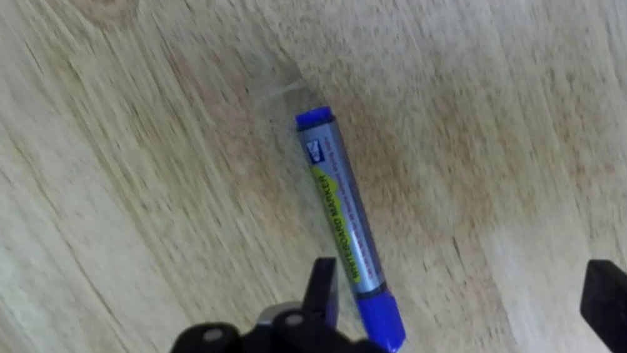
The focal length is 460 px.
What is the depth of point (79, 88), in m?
0.219
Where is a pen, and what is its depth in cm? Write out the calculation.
Pixel: (349, 220)
Endpoints: (334, 237), (369, 226)
Size in the image = √((369 − 334)² + (237 − 226)²) = 37 px
Real size ≈ 1.7 cm
Distance from the camera = focal length × real size / size in the image = 460 × 1.7 / 37 = 21.1 cm
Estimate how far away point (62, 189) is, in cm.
23.4
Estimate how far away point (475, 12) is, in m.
0.205
